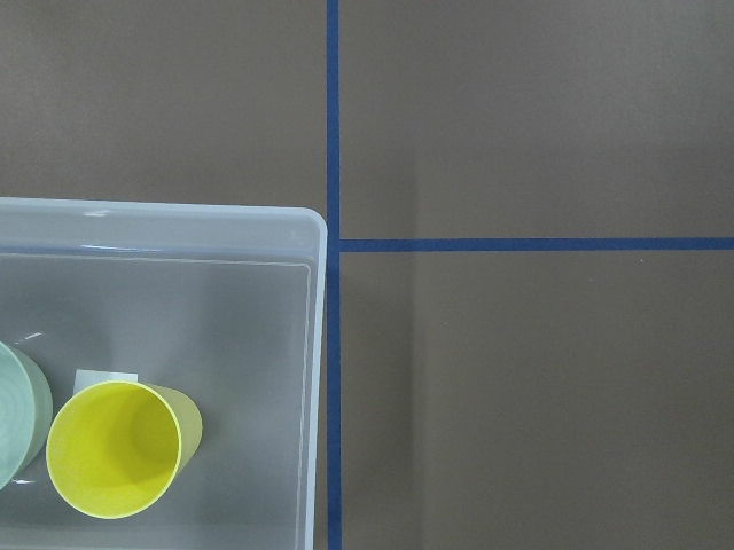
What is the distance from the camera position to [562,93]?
438mm

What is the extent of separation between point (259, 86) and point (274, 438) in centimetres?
27.5

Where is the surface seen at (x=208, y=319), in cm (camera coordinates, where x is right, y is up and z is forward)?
(-11.9, -3.1, 40.0)

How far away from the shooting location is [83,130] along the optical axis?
0.42m

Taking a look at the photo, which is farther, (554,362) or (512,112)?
(512,112)

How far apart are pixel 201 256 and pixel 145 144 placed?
0.10 m

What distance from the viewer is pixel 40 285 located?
1.311 feet

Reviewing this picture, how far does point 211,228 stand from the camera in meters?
0.34

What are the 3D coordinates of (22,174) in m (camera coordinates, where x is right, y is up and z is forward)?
(-0.267, 0.080, 0.412)

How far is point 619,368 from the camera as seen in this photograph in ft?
1.33

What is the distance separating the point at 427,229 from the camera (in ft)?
1.37

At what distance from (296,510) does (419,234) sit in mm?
223

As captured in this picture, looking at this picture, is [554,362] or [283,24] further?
[283,24]

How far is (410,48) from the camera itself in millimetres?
439

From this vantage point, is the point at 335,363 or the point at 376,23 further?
the point at 376,23

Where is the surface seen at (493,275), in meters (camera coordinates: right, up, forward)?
(0.098, 0.002, 0.413)

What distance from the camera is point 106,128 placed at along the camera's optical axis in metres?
0.42

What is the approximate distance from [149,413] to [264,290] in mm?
121

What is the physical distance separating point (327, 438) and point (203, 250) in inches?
6.55

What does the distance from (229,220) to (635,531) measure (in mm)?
362

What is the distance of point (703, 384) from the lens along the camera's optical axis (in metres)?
0.41
